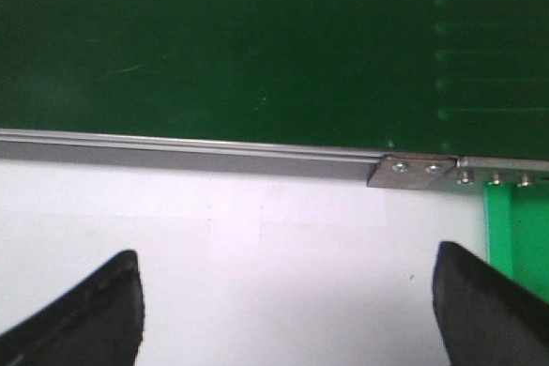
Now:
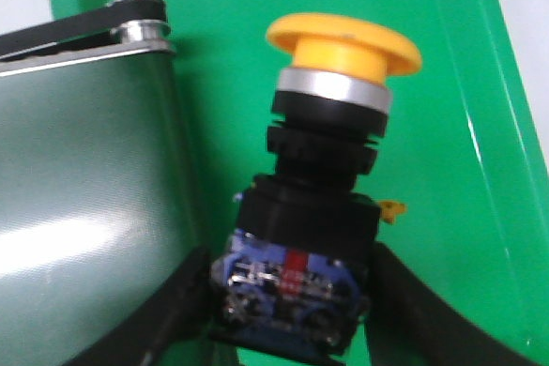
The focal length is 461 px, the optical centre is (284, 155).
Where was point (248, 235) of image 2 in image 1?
moved
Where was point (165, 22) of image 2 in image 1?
out of view
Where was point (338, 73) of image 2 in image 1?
out of view
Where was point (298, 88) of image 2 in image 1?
out of view
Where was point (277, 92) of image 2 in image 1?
out of view
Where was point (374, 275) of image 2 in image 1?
on the gripper
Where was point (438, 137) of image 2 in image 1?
out of view
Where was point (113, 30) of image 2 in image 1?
out of view
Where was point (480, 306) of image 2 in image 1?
out of view
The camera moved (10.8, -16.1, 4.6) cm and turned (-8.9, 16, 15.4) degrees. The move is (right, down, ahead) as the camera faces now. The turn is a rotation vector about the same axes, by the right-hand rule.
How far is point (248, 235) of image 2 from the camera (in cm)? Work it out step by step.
In image 1: it moved, so can't triangulate
Depth by eye ≈ 9.9 cm
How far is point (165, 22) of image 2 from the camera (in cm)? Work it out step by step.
In image 1: out of view, so can't triangulate
Depth by eye ≈ 21.6 cm
